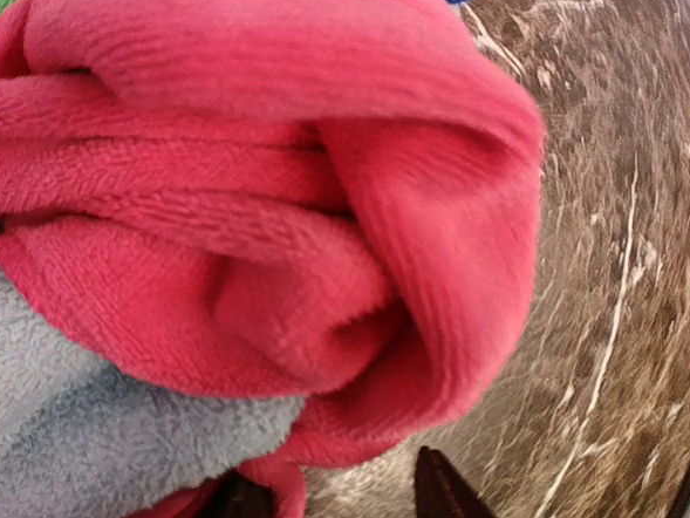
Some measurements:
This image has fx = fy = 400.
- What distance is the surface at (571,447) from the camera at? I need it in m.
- About 0.169 m.
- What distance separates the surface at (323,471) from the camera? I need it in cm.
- 12.5 cm from the camera.
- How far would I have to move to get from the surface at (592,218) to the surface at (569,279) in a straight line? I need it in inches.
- approx 1.6 in
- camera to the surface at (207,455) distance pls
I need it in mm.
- I'd say 65 mm.
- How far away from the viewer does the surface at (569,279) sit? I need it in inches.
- I'd say 7.0 in.
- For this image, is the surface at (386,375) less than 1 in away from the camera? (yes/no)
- no
